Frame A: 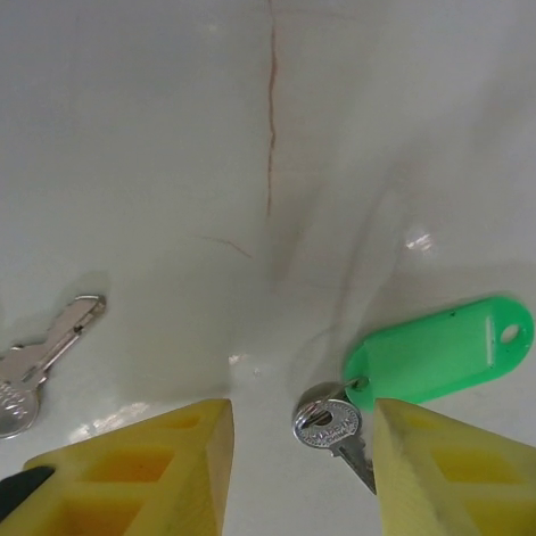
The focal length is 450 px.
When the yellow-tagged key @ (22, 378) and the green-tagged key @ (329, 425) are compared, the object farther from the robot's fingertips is the yellow-tagged key.
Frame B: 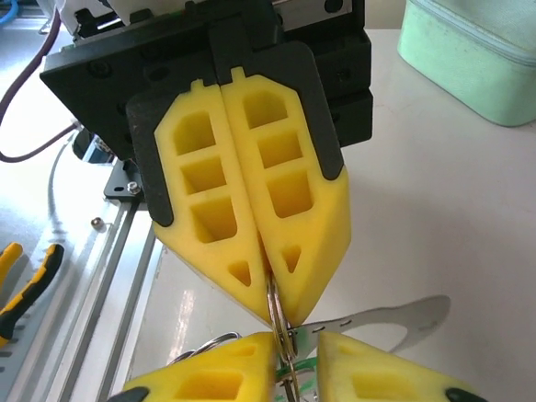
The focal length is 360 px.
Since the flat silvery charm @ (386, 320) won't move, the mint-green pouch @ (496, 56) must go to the left in the image to meet it.
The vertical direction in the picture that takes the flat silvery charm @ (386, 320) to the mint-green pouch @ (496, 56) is up.
